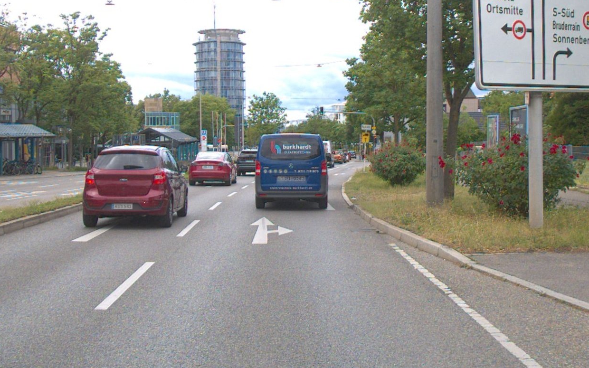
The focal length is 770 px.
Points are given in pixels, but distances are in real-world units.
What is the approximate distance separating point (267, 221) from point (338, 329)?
30.5 ft

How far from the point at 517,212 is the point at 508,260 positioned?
4.96m

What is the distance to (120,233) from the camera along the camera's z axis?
539 inches

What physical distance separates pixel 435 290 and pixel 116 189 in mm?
7411

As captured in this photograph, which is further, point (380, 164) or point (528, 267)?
point (380, 164)

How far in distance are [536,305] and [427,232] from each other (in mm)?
4727

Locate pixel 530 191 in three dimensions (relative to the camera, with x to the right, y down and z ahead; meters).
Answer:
(4.31, 0.13, 14.05)

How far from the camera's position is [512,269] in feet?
30.0

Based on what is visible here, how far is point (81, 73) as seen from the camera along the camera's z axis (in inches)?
2779

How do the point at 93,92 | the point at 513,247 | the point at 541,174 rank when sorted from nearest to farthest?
the point at 513,247 → the point at 541,174 → the point at 93,92

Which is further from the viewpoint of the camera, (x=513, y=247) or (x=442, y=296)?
(x=513, y=247)

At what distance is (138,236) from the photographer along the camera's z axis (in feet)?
43.2

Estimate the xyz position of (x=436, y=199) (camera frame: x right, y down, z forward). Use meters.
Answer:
(3.03, 0.30, 16.43)

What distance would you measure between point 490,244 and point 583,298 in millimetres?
3249

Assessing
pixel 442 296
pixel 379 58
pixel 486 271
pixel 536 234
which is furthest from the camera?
pixel 379 58

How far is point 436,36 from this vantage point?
1632 centimetres

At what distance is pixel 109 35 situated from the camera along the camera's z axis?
70.3 meters

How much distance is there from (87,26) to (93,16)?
1.14 metres

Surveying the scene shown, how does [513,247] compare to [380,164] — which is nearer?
[513,247]

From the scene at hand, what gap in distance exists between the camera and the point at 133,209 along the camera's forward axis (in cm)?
1370

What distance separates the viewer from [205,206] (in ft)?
65.4

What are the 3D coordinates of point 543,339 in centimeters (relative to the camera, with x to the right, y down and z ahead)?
(199, 119, 621)

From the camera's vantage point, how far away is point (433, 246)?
11135 mm
